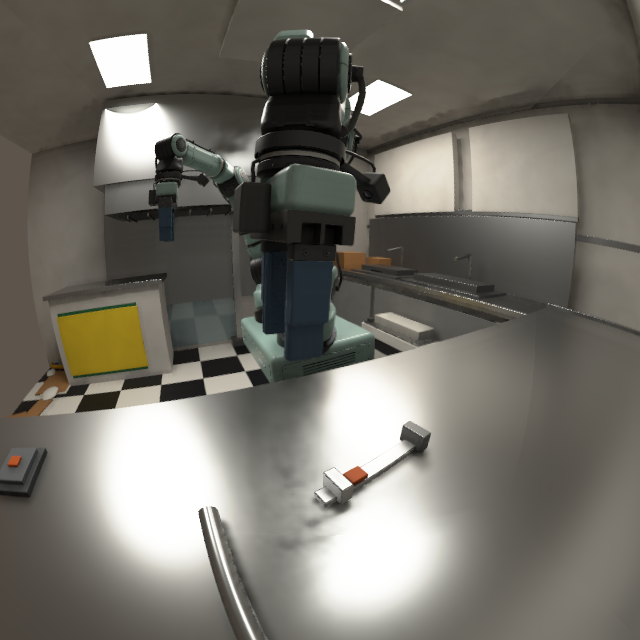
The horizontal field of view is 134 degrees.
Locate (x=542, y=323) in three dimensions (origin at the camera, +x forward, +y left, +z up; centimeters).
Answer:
(81.8, -85.9, -1.4)

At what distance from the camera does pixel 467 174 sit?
206.5 cm

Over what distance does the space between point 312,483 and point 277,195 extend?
270 millimetres

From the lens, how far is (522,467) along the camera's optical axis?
23.7 cm

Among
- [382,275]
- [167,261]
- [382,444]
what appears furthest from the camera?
[167,261]

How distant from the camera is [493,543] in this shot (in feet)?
0.508

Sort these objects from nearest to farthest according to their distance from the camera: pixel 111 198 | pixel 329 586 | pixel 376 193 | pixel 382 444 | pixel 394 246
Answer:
1. pixel 329 586
2. pixel 376 193
3. pixel 382 444
4. pixel 111 198
5. pixel 394 246

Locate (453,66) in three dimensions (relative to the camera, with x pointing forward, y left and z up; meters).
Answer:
(1.138, -0.910, 1.728)

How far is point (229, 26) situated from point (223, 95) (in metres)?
1.027

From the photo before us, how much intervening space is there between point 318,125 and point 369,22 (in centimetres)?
149.8

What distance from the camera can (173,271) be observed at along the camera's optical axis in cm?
259.9

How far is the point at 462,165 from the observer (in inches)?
82.06

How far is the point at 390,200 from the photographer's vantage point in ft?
9.457

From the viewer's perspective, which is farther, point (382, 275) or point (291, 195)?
point (382, 275)

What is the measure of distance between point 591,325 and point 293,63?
139.9cm

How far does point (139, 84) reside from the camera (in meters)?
1.183

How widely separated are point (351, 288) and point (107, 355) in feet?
7.908

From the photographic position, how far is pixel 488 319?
1370mm

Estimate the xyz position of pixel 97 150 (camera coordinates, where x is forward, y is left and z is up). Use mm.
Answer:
(1324, 1709, 1302)

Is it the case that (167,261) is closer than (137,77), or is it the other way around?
(137,77)

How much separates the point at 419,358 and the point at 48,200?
11.754 ft

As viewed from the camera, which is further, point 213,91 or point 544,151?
point 213,91

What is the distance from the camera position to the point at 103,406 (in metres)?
1.666
